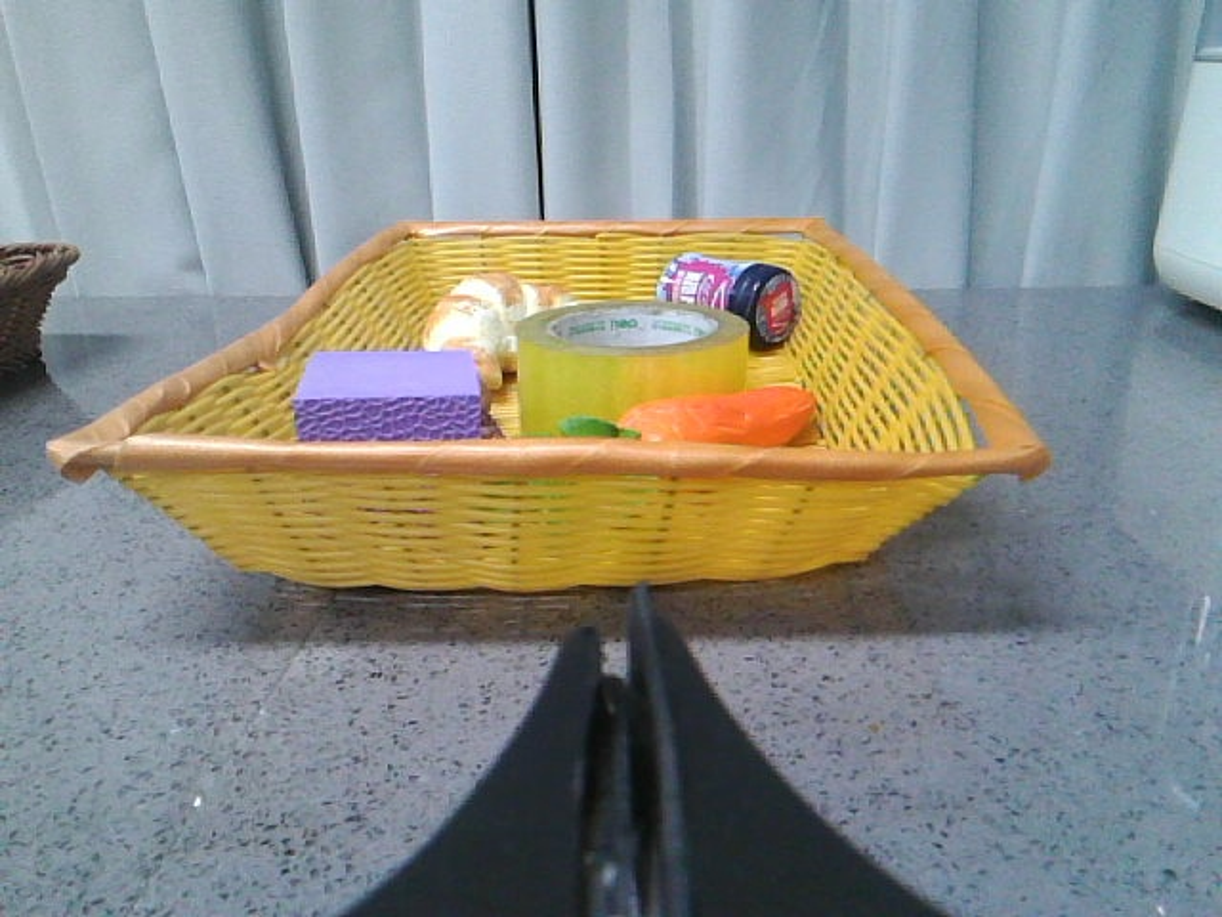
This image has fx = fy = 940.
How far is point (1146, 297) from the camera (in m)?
0.713
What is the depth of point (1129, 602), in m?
0.317
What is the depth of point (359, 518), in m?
0.288
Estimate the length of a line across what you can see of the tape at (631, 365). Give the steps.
Physical size ≈ 10.9 cm
Edge pixels: (518, 381), (746, 326)
Size in the image = √((746 - 518)² + (381 - 326)²) = 235 px
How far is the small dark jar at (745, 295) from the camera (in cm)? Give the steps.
Physical size ≈ 8.7 cm
Edge pixels: (673, 257), (796, 323)
Size in the image = √((796 - 673)² + (323 - 257)²) = 140 px
Distance from the camera = focal length · physical size / size in the image = 940 · 8.7 / 140 = 58.4 cm
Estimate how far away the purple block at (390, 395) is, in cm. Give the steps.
Physical size ≈ 6.0 cm
Edge pixels: (296, 395), (482, 395)
Size in the image = 482 - 296 = 186 px
Distance from the camera = focal length · physical size / size in the image = 940 · 6.0 / 186 = 30.3 cm
